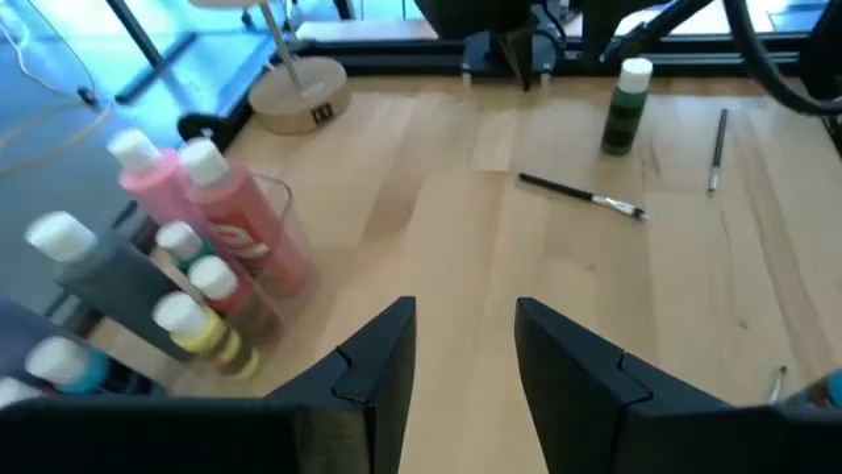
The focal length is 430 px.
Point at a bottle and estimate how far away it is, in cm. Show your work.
Location: (107, 274)
Edges: (98, 310), (137, 250)
Apparent size = √((137 − 98)² + (310 − 250)²) = 72 px
True size ≈ 5.0 cm
Distance = focal length × true size / apparent size = 430 × 5.0 / 72 = 29.9 cm
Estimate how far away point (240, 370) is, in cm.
36.5
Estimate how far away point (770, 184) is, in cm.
41.9
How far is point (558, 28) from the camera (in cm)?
57.5
